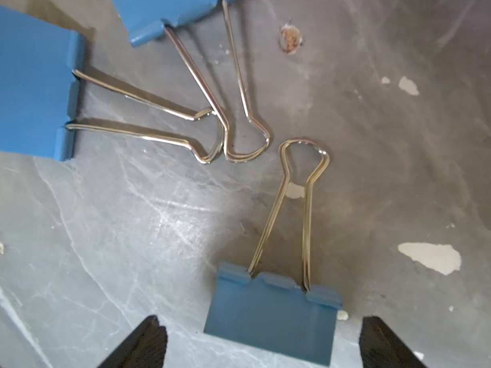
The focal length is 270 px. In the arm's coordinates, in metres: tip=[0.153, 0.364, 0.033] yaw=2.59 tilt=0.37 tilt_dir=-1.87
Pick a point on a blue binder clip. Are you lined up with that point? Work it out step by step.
Blue binder clip: pixel (264, 314)
Spot straight below the gripper: (261, 309)
Error right in the image ~ 0.001 m
Error up in the image ~ -0.002 m
Image right, in the arm's axes = (cos(yaw), sin(yaw)) = (cos(2.59), sin(2.59)) = (-0.852, 0.524)
Image up, in the arm's axes = (-sin(yaw), cos(yaw)) = (-0.524, -0.852)
Move = error right * image right + error up * image up = 0.001 * (-0.852, 0.524) + (-0.002) * (-0.524, -0.852) = (0.000, 0.002) m
Goal = tip + move = (0.153, 0.364) + (0.000, 0.002) = (0.153, 0.366) m
Length of the move = sqrt(0.000**2 + 0.002**2) = 0.002 m
Lined up (within 0.02 m)? 0.002 < 0.02, so yes
